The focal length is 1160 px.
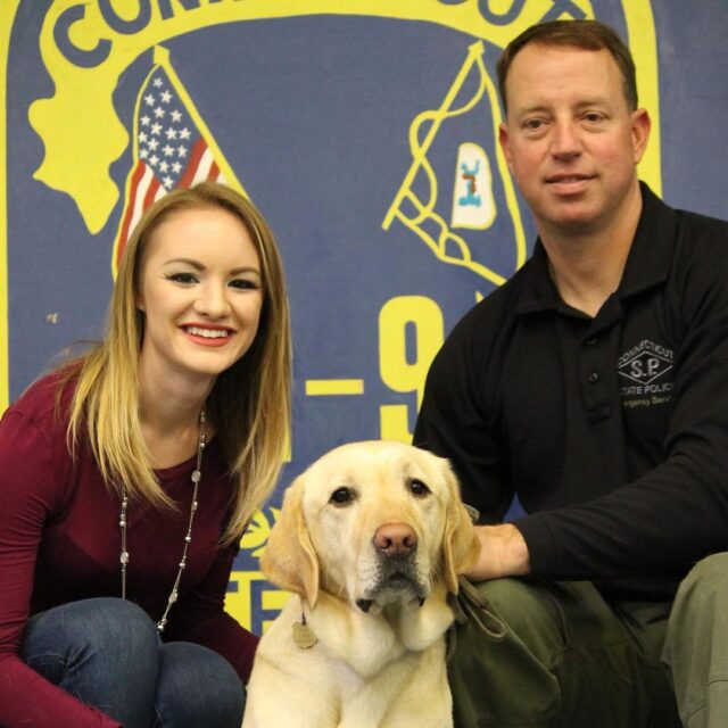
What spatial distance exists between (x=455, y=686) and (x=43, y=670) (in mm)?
765

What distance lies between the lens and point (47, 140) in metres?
3.21

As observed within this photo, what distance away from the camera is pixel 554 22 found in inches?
103

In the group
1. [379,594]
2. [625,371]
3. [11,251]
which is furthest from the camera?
[11,251]

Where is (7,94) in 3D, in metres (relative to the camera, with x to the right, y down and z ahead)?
(-0.99, -0.74, 3.22)

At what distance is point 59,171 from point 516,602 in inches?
73.1

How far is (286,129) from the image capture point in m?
3.25

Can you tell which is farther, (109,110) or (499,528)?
(109,110)

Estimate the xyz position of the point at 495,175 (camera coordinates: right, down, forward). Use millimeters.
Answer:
(367, -525, 3248)

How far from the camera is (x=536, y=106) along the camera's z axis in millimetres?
2494

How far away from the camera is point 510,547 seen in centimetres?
208

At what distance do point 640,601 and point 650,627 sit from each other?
2.7 inches

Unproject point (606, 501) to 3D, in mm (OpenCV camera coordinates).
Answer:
(432, 244, 2070)

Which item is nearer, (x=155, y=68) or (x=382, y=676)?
(x=382, y=676)

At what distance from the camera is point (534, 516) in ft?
6.86

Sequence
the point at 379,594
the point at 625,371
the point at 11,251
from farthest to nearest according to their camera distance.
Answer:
1. the point at 11,251
2. the point at 625,371
3. the point at 379,594

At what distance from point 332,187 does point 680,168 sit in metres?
0.97

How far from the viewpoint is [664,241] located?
2.41 metres

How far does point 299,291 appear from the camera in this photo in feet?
10.6

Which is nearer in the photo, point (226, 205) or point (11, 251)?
point (226, 205)

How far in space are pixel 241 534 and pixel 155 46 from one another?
1498 mm

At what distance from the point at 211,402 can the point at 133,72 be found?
1.19 metres

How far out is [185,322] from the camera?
2.27m
